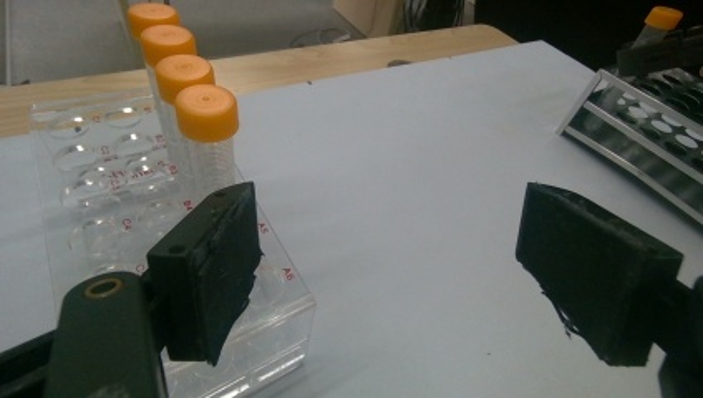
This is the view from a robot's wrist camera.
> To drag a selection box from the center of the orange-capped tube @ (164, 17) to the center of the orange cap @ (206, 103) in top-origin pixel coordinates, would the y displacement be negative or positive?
Positive.
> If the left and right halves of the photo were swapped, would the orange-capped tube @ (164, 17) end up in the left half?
No.
